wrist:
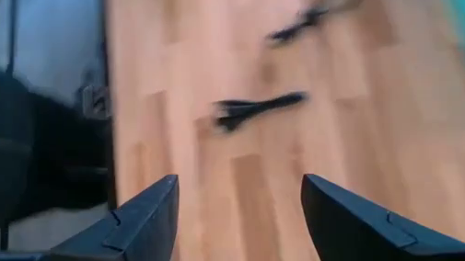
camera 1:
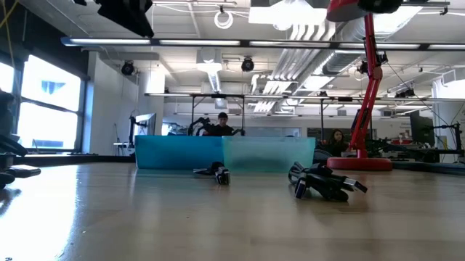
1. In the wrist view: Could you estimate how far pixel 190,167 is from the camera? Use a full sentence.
Pixel 190,167 lies at roughly 41.2 centimeters from the camera.
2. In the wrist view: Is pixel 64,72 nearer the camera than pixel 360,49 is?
no
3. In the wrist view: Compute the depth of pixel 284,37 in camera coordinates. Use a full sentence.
Along the camera's viewing axis, pixel 284,37 is 38.9 centimeters out.
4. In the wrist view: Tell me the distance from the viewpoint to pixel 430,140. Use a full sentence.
The camera sees pixel 430,140 at a depth of 32.1 centimeters.
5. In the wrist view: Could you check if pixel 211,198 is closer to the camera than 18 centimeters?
no
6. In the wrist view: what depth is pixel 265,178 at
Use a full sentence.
The photo places pixel 265,178 at a depth of 37.3 centimeters.
